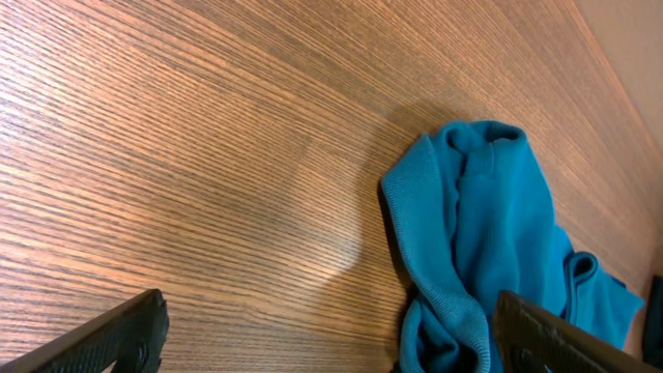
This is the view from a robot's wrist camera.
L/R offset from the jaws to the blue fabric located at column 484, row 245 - 9 centimetres to the right
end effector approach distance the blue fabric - 10 centimetres
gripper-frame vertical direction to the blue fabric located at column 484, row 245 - down
